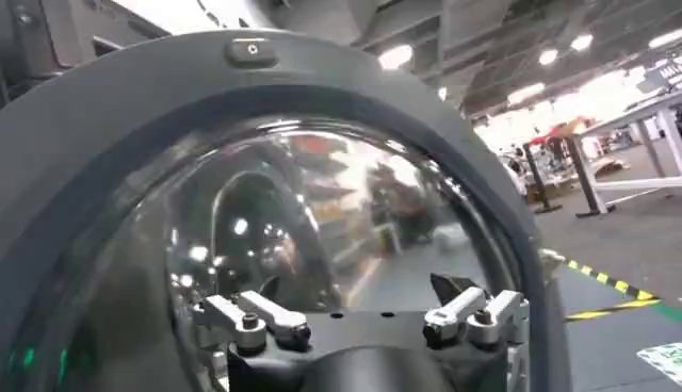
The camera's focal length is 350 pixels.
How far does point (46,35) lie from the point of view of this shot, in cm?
37.2 cm

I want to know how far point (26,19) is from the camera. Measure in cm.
36.7 cm

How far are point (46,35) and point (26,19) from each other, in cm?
2.1 cm

